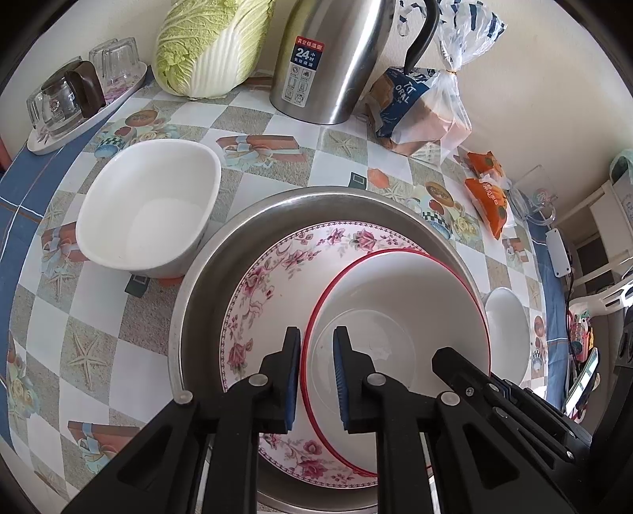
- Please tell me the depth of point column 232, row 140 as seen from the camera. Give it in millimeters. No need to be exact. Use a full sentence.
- The distance between the lens and point column 232, row 140 is 234 mm.
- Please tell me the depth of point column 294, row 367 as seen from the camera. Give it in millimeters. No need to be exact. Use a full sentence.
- The distance between the lens and point column 294, row 367 is 88 mm.
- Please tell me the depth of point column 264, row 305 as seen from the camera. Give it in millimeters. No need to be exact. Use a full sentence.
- The distance between the lens and point column 264, row 305 is 149 mm.
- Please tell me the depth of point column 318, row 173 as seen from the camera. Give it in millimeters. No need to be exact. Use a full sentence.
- The distance between the lens and point column 318, row 173 is 245 mm.
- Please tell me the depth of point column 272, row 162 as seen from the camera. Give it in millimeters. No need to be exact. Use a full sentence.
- The distance between the lens and point column 272, row 162 is 234 mm.
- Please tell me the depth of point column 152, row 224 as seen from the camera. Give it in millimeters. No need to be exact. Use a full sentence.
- The distance between the lens and point column 152, row 224 is 180 mm.
